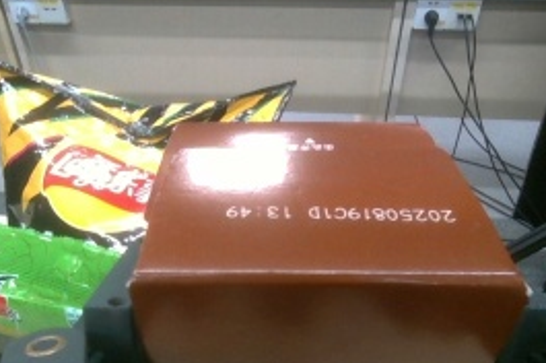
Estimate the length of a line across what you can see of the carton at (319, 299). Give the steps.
Physical span ~ 5.8 cm
Edges: (132, 299), (526, 299)
Span in pixels = 526 - 132 = 394 px
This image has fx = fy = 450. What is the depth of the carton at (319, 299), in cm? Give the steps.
Distance = focal length * physical span / span in pixels = 450 * 5.8 / 394 = 6.6 cm
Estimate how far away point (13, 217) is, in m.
0.217
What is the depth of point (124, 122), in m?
0.240
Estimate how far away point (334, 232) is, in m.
0.071
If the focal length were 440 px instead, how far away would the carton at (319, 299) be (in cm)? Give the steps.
Distance = focal length * physical span / span in pixels = 440 * 5.8 / 394 = 6.5 cm
